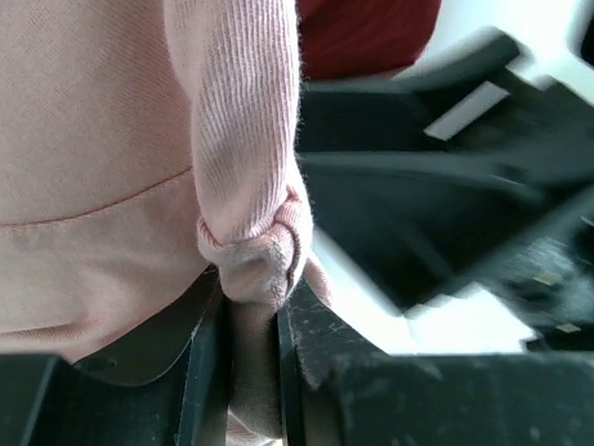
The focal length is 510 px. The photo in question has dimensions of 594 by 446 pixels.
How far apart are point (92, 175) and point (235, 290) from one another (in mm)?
77

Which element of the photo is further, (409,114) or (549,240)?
(409,114)

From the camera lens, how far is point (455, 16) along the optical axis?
0.670 metres

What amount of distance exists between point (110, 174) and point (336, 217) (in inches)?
3.01

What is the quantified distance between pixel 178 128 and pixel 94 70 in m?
0.030

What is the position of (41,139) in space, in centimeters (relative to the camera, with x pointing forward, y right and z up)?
(15.7, -8.2, 2.7)

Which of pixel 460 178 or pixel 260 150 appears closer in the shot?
pixel 260 150

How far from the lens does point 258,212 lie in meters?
0.109

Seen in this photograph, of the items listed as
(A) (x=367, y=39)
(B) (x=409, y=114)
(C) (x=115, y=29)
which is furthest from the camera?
(A) (x=367, y=39)

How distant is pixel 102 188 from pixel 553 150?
0.151 m

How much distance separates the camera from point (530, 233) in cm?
17.7

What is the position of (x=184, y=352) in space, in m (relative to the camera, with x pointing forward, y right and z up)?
(0.079, -0.018, -0.020)

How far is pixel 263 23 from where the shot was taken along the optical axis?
102mm

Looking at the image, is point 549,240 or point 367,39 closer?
point 549,240

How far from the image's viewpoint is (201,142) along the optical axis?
0.362 ft

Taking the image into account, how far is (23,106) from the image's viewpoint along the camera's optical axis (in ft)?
0.503

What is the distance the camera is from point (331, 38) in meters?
0.614

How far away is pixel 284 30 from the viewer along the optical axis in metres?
0.103

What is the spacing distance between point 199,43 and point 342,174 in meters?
0.069

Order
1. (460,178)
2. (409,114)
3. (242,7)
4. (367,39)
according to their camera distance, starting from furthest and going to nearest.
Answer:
(367,39) → (409,114) → (460,178) → (242,7)

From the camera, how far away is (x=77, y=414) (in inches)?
1.54

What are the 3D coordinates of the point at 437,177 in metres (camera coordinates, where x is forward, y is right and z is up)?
(0.167, 0.046, 0.015)

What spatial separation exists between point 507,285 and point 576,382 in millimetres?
219
